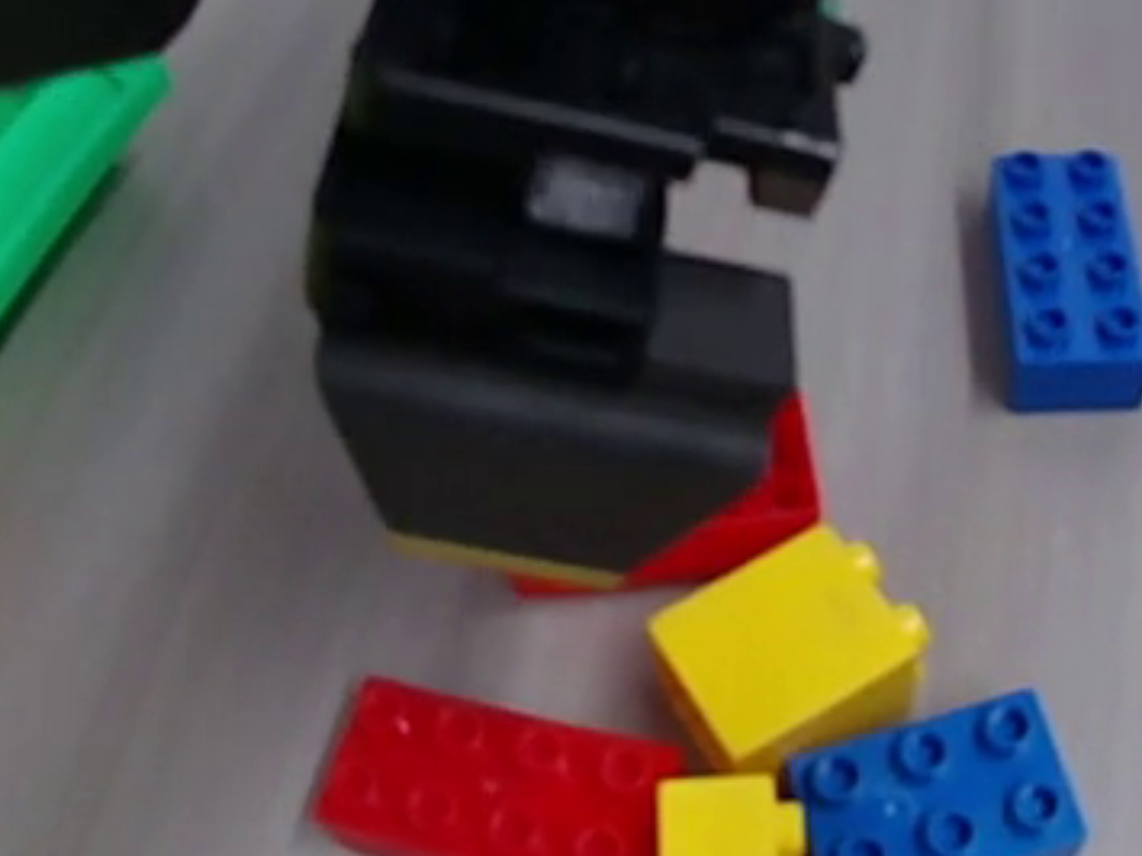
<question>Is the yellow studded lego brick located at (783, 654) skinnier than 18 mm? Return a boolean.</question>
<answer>False</answer>
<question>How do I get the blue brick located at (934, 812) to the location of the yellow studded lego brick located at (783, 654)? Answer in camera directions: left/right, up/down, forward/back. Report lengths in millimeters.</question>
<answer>26 mm to the left, 26 mm up, 13 mm forward</answer>
